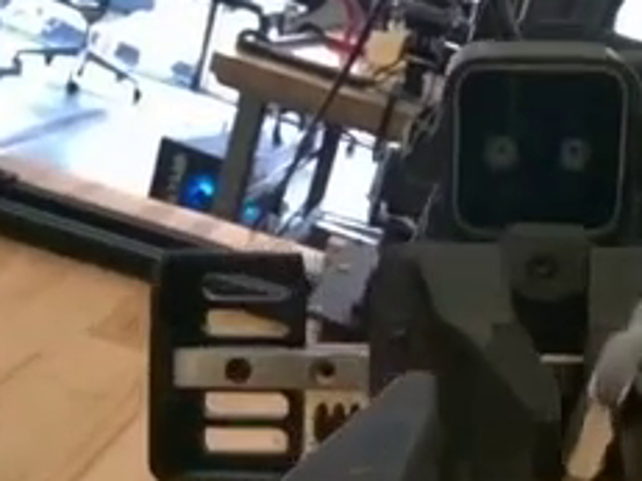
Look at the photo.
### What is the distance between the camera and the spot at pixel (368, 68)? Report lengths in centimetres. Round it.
209 centimetres from the camera.

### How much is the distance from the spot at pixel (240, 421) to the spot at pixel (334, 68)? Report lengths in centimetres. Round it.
Close to 180 centimetres.

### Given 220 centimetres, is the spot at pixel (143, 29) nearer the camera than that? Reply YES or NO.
NO

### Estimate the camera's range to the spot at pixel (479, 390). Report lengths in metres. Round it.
Depth: 0.15 metres.

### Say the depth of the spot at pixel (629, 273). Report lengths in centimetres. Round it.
The depth is 19 centimetres.

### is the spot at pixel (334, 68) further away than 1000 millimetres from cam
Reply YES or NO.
YES

